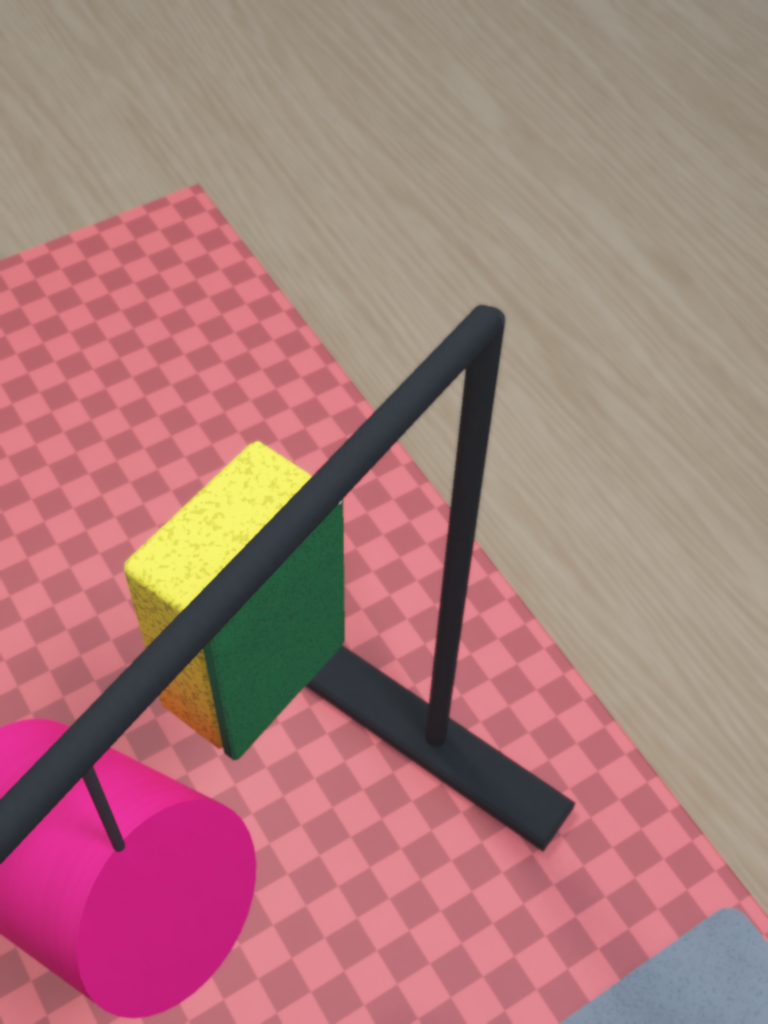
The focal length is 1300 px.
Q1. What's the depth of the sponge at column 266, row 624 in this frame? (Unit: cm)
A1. 40.5

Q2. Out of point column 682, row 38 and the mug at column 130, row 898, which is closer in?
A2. mug at column 130, row 898

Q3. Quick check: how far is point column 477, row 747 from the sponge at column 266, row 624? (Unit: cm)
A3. 31.9

